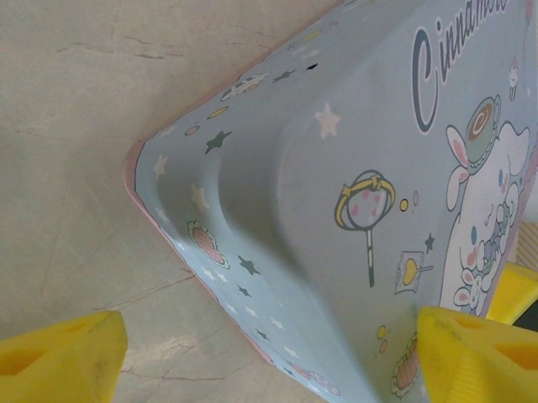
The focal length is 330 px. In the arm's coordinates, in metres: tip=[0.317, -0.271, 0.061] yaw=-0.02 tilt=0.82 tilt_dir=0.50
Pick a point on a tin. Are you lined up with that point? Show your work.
Tin: at (336, 185)
Where the gripper would land if it went straight down: (185, 288)
Gap right in the image ≈ -0.007 m (as if seen from straight overhead; perspective puts the point's pixel right of the landing spot)
Gap up in the image ≈ 0.041 m
Image right, in the arm's axes = (cos(yaw), sin(yaw)) = (cos(-0.02), sin(-0.02)) = (1.000, -0.020)
Image up, in the arm's axes = (-sin(yaw), cos(yaw)) = (0.020, 1.000)
Move = gap right * image right + gap up * image up = -0.007 * (1.000, -0.020) + 0.041 * (0.020, 1.000) = (-0.006, 0.041) m
New position = tip + move = (0.317, -0.271) + (-0.006, 0.041) = (0.311, -0.230) m
Length of the move = sqrt((-0.006)^2 + 0.041^2) = 0.041 m
Lined up (within 0.02 m)? 0.041 >= 0.02, so no
